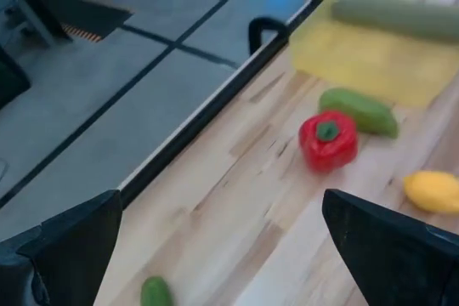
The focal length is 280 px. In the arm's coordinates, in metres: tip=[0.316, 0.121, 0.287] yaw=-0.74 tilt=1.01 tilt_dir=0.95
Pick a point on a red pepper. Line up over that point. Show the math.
Red pepper: at (327, 133)
Going straight down, the gripper lands: below the picture
Offset right in the picture ~ 0.127 m
Offset up in the picture ~ 0.197 m
Picture right, in the arm's axes = (cos(yaw), sin(yaw)) = (cos(-0.74), sin(-0.74)) = (0.738, -0.674)
Picture up, in the arm's axes = (-sin(yaw), cos(yaw)) = (0.674, 0.738)
Move = offset right * picture right + offset up * picture up = 0.127 * (0.738, -0.674) + 0.197 * (0.674, 0.738) = (0.227, 0.060) m
Target = tip + move = (0.316, 0.121) + (0.227, 0.060) = (0.543, 0.181) m
Length of the move = sqrt(0.227**2 + 0.060**2) = 0.235 m
Lined up to begin with (within 0.02 m)? 0.235 >= 0.02, so no
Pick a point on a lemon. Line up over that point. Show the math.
Lemon: at (435, 190)
Going straight down, the gripper lands: below the picture
Offset right in the picture ~ 0.237 m
Offset up in the picture ~ 0.115 m
Picture right, in the arm's axes = (cos(yaw), sin(yaw)) = (cos(-0.74), sin(-0.74)) = (0.738, -0.674)
Picture up, in the arm's axes = (-sin(yaw), cos(yaw)) = (0.674, 0.738)
Move = offset right * picture right + offset up * picture up = 0.237 * (0.738, -0.674) + 0.115 * (0.674, 0.738) = (0.252, -0.075) m
Target = tip + move = (0.316, 0.121) + (0.252, -0.075) = (0.568, 0.046) m
Length of the move = sqrt(0.252**2 + (-0.075)**2) = 0.263 m
Lined up to begin with (within 0.02 m)? 0.263 >= 0.02, so no
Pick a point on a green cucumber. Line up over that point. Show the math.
Green cucumber: at (371, 114)
Going straight down, the gripper lands: below the picture
Offset right in the picture ~ 0.209 m
Offset up in the picture ~ 0.248 m
Picture right, in the arm's axes = (cos(yaw), sin(yaw)) = (cos(-0.74), sin(-0.74)) = (0.738, -0.674)
Picture up, in the arm's axes = (-sin(yaw), cos(yaw)) = (0.674, 0.738)
Move = offset right * picture right + offset up * picture up = 0.209 * (0.738, -0.674) + 0.248 * (0.674, 0.738) = (0.321, 0.042) m
Target = tip + move = (0.316, 0.121) + (0.321, 0.042) = (0.637, 0.163) m
Length of the move = sqrt(0.321**2 + 0.042**2) = 0.324 m
Lined up to begin with (within 0.02 m)? 0.324 >= 0.02, so no
